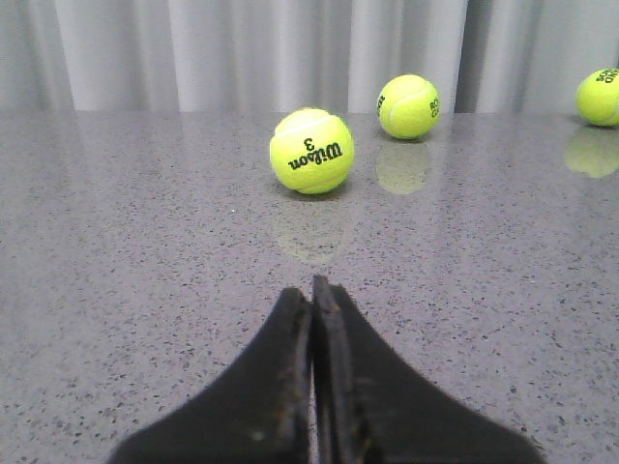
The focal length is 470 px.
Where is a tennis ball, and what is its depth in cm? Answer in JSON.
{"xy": [312, 144], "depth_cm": 35.9}
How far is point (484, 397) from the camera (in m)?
0.20
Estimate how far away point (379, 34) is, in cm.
60.7
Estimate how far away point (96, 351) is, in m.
0.23
